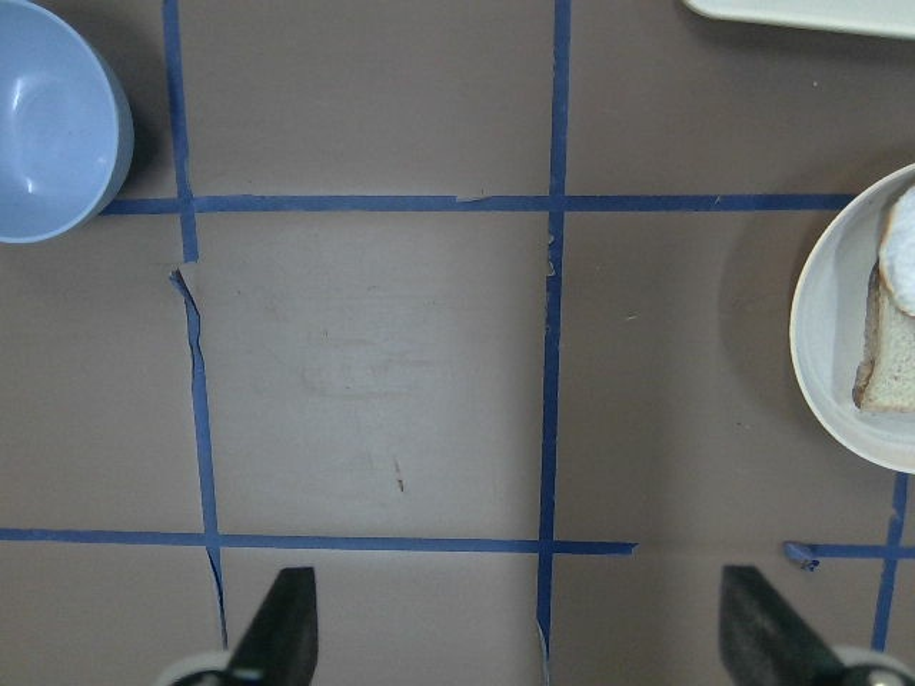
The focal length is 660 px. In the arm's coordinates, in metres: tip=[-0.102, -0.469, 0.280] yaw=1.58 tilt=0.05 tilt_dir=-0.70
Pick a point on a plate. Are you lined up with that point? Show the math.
Plate: at (831, 293)
Spot straight below the gripper: (498, 365)
Offset right in the picture ≈ 0.211 m
Offset up in the picture ≈ 0.045 m
Picture right, in the arm's axes = (cos(yaw), sin(yaw)) = (cos(1.58), sin(1.58)) = (-0.009, 1.000)
Picture up, in the arm's axes = (-sin(yaw), cos(yaw)) = (-1.000, -0.009)
Move = offset right · picture right + offset up · picture up = 0.211 · (-0.009, 1.000) + 0.045 · (-1.000, -0.009) = (-0.047, 0.211) m
New position = tip + move = (-0.102, -0.469) + (-0.047, 0.211) = (-0.149, -0.258) m
Distance to move = √((-0.047)² + 0.211²) = 0.216 m
Lined up (within 0.02 m)? 0.216 ≥ 0.02, so no
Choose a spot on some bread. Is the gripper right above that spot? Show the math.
Bread: at (884, 382)
Spot straight below the gripper: (498, 365)
Offset right in the picture ≈ 0.243 m
Offset up in the picture ≈ -0.010 m
Picture right, in the arm's axes = (cos(yaw), sin(yaw)) = (cos(1.58), sin(1.58)) = (-0.009, 1.000)
Picture up, in the arm's axes = (-sin(yaw), cos(yaw)) = (-1.000, -0.009)
Move = offset right · picture right + offset up · picture up = 0.243 · (-0.009, 1.000) + (-0.010) · (-1.000, -0.009) = (0.008, 0.243) m
New position = tip + move = (-0.102, -0.469) + (0.008, 0.243) = (-0.094, -0.226) m
Distance to move = √(0.008² + 0.243²) = 0.243 m
Lined up (within 0.02 m)? 0.243 ≥ 0.02, so no
